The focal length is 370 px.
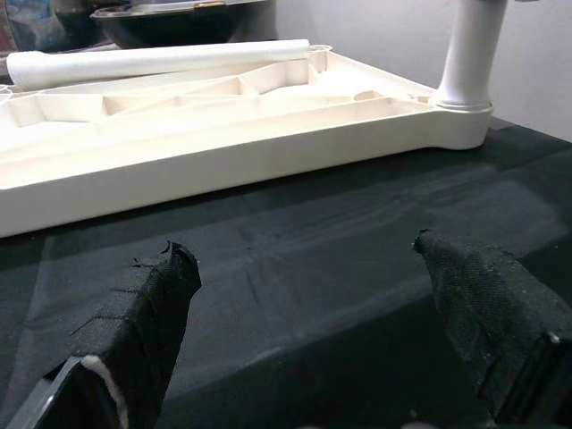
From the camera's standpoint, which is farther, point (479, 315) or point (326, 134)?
point (326, 134)

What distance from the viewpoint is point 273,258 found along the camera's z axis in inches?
8.27

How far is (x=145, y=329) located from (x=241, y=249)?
0.477 feet

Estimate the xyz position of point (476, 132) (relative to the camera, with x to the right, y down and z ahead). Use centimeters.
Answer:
(16.5, -6.9, 31.2)

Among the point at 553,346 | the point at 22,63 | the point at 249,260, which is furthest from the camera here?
the point at 22,63

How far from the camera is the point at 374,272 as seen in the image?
0.200 m

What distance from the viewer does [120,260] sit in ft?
0.682

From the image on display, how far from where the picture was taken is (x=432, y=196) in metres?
0.260

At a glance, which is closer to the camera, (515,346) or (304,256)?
(515,346)

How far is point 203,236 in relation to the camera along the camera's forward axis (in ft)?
0.740

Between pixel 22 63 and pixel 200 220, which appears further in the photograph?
pixel 22 63

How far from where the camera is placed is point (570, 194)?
258 mm

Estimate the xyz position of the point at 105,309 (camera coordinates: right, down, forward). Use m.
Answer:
(-0.034, 0.019, 0.069)

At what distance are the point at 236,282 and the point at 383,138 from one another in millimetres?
173

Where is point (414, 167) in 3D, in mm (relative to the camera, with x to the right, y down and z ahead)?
(105, -37, 296)

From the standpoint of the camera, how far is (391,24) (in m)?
0.577

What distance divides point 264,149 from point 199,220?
2.59 inches

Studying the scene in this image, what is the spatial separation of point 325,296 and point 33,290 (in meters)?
0.153

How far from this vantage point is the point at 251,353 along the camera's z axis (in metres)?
0.163

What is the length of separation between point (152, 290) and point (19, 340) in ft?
0.453

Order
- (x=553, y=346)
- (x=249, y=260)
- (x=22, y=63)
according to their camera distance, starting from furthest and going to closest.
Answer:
(x=22, y=63) > (x=249, y=260) > (x=553, y=346)

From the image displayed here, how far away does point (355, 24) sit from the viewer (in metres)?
0.651

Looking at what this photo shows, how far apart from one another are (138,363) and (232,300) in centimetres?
11.8
